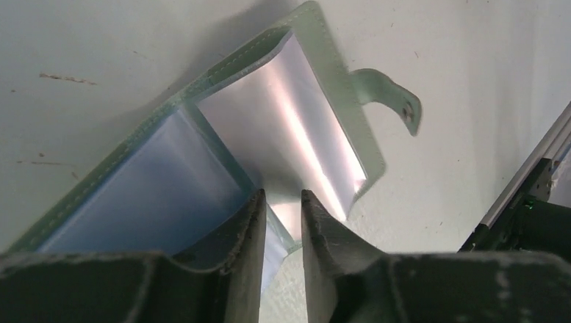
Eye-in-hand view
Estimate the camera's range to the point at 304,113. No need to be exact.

14cm

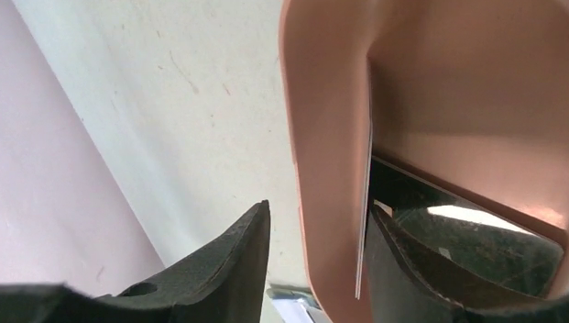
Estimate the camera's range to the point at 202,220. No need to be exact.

48cm

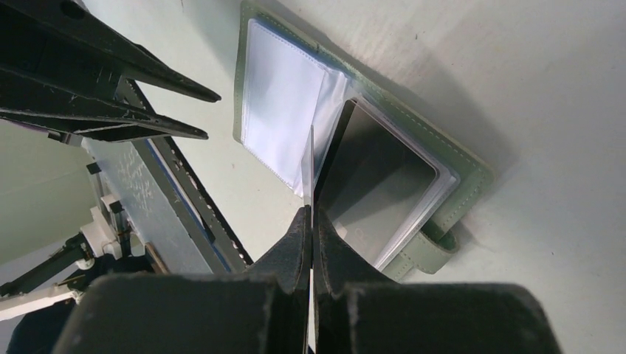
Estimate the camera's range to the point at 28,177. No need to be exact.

133cm

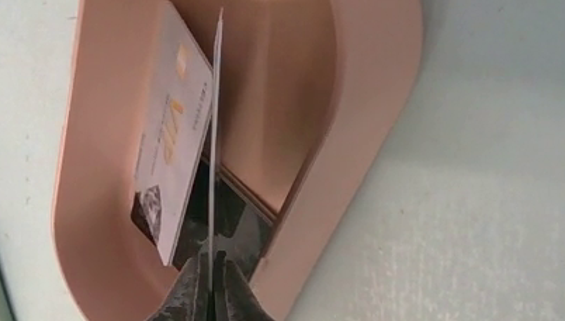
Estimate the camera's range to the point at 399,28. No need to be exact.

15cm

